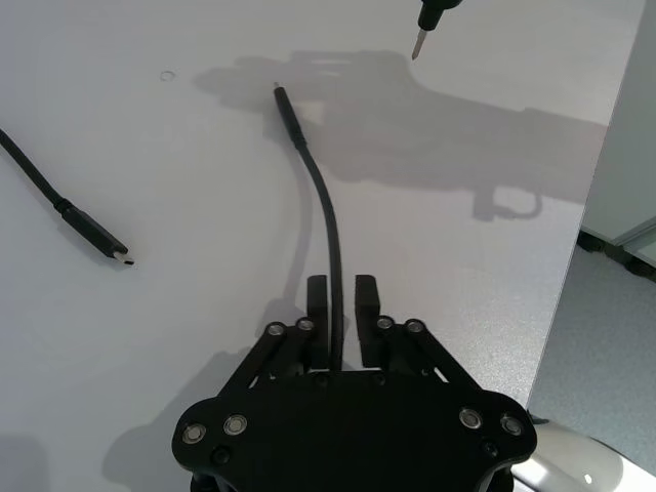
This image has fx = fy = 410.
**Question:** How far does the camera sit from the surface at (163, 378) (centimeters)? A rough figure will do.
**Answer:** It's 15cm away.

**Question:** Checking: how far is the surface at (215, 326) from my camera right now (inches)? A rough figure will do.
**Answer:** I'd estimate 7in.

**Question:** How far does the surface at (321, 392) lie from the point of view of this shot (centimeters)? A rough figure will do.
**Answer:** 11cm.

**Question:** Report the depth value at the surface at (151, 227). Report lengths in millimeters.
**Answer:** Close to 181mm.

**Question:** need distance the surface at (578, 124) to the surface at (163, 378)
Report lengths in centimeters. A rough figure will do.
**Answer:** They're about 34cm apart.

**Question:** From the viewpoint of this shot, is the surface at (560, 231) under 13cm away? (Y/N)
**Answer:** N

